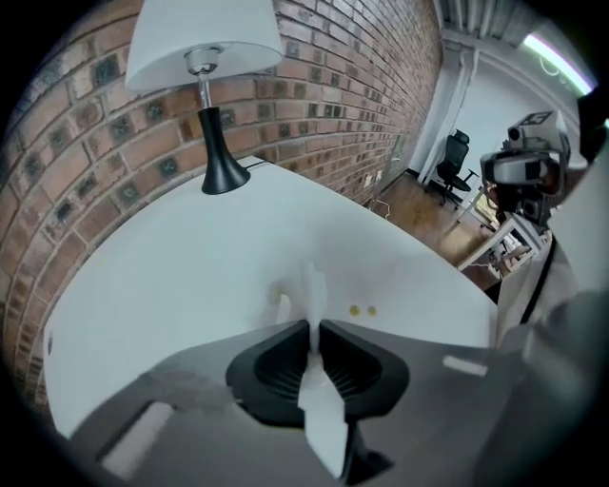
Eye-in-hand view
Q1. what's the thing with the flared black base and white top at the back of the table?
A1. a table lamp

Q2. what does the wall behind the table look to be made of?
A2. brick

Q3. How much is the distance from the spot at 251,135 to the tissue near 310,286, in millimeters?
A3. ~397 millimetres.

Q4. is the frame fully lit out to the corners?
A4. no, corners go black from the fisheye lens

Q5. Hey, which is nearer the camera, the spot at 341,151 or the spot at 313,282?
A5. The spot at 313,282.

